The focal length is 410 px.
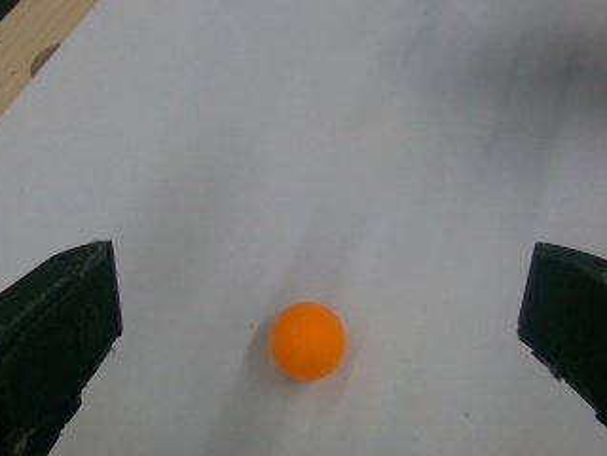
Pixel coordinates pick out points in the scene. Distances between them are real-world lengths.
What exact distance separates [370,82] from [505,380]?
0.740ft

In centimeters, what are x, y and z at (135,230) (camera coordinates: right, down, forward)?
(-11.5, 0.2, 27.5)

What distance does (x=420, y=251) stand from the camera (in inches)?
10.47

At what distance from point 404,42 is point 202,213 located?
0.709 ft

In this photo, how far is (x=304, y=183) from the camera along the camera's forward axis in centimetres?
28.8

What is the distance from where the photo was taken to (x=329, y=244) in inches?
10.60

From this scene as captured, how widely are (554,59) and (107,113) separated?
0.35 m

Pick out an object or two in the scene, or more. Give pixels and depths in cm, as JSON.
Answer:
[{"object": "ball", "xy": [308, 341], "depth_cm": 20.7}]

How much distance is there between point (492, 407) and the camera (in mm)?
229

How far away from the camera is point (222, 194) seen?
0.28 m

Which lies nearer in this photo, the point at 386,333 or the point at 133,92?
the point at 386,333

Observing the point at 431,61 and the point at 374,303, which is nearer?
the point at 374,303

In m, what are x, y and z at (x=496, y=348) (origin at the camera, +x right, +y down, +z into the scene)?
(0.110, 0.069, 0.241)

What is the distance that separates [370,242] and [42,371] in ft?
0.74

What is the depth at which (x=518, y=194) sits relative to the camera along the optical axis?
28.2cm

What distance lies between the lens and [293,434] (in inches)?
8.84

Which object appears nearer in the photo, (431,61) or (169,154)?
(169,154)

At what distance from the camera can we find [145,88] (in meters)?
0.33
